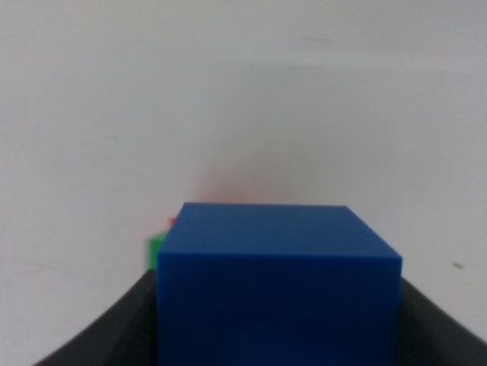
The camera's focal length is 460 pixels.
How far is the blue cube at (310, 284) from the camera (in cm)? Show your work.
Real size: about 5.4 cm
Opposite edges: (157, 284), (400, 284)
Size in pixels = 400 - 157 = 243 px
Distance from the camera = focal length * real size / size in pixels = 460 * 5.4 / 243 = 10.2 cm
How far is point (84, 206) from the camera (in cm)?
28.2
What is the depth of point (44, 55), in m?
0.279
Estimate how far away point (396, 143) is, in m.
0.284
